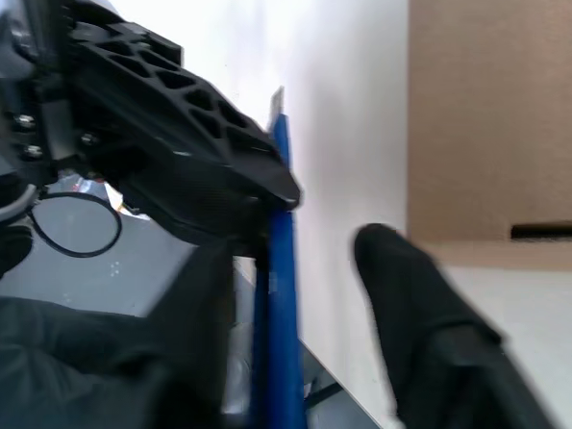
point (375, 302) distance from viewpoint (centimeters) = 8.6
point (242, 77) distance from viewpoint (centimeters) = 28.5
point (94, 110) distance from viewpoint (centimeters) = 10.6
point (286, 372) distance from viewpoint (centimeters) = 8.7
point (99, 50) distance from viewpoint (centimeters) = 10.2
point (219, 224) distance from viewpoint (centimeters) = 10.4
